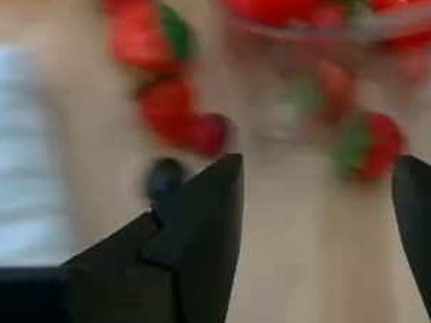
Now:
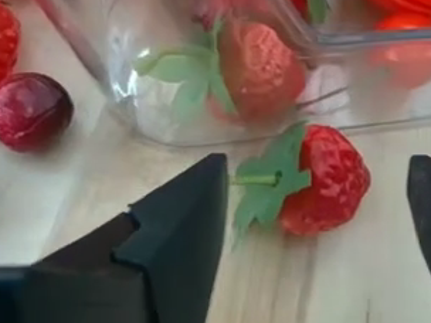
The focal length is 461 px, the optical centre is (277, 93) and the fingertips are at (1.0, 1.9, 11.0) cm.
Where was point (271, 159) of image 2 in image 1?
[349, 135]
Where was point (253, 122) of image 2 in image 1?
[330, 120]
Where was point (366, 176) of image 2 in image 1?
[407, 134]
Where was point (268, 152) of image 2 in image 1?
[346, 132]
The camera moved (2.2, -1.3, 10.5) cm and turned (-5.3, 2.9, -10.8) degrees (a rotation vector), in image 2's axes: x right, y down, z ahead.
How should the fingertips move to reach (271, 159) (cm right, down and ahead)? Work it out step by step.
Same point in image 1: (349, 135)
Lens distortion: small
Corrected for the turn = (349, 135) rotated by (5.3, -2.9, 10.8) degrees = (320, 103)
Shift in y = 103 − 159 = -56 px
Pixels from centre = 103 − 93 = 10 px
Depth = (focal length × move down − pixels from centre × move ahead) ÷ shift = (461 × (-1.3) − 10 × 10.5) ÷ (-56) = (-599.3 − 105) ÷ (-56) = -704.3 ÷ (-56) = 12.6 cm
Right of the camera = (x − centre x) × depth ÷ focal length = (271 − 277) × 12.6 ÷ 461 = -0.2 cm
Down from the camera = (y − centre y) × depth ÷ focal length = (159 − 93) × 12.6 ÷ 461 = 1.8 cm
Offset = (right, down, depth) − fingertips = (-0.2, 1.8, 12.6) − (1.0, 1.9, 11.0) = (-1.2, -0.1, 1.6) cm
If I closed now, would that point be between the fingertips? no
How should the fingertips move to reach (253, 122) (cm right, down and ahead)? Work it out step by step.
Same point in image 1: (330, 120)
Lens distortion: small
Corrected for the turn = (330, 120) rotated by (5.3, -2.9, 10.8) degrees = (305, 85)
Shift in x = 305 − 253 = 52 px
Pixels from centre = 305 − 277 = 28 px
Depth = (focal length × move right − pixels from centre × move ahead) ÷ shift = (461 × 2.2 − 28 × 10.5) ÷ 52 = (1014.2 − 294) ÷ 52 = 720.2 ÷ 52 = 13.9 cm
Right of the camera = (x − centre x) × depth ÷ focal length = (253 − 277) × 13.9 ÷ 461 = -0.7 cm
Down from the camera = (y − centre y) × depth ÷ focal length = (122 − 93) × 13.9 ÷ 461 = 0.9 cm
Offset = (right, down, depth) − fingertips = (-0.7, 0.9, 13.9) − (1.0, 1.9, 11.0) = (-1.7, -1.0, 2.9) cm
If I closed now, would that point be between the fingertips? no
